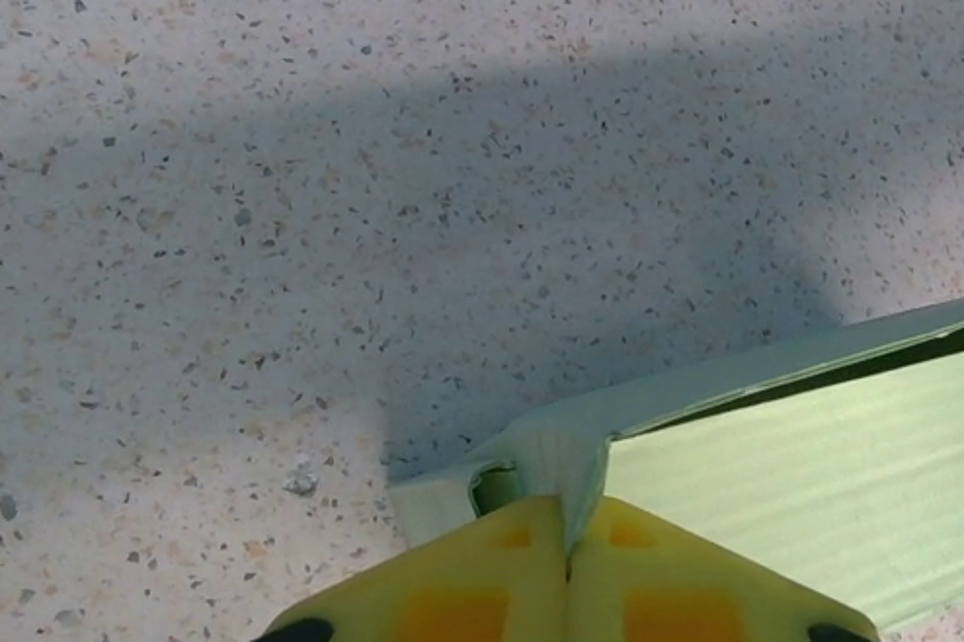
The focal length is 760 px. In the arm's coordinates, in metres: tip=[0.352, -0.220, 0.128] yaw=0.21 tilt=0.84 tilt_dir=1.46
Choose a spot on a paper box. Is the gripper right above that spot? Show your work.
Paper box: at (910, 477)
Spot straight below the gripper: (440, 522)
Offset right in the image ≈ 0.065 m
Offset up in the image ≈ 0.009 m
Image right, in the arm's axes = (cos(yaw), sin(yaw)) = (cos(0.21), sin(0.21)) = (0.978, 0.208)
Image up, in the arm's axes = (-sin(yaw), cos(yaw)) = (-0.208, 0.978)
Move = offset right · image right + offset up · image up = 0.065 · (0.978, 0.208) + 0.009 · (-0.208, 0.978) = (0.062, 0.022) m
Goal = tip + move = (0.352, -0.220) + (0.062, 0.022) = (0.414, -0.198) m
Distance to move = √(0.062² + 0.022²) = 0.066 m
Lined up (within 0.02 m)? 0.066 ≥ 0.02, so no
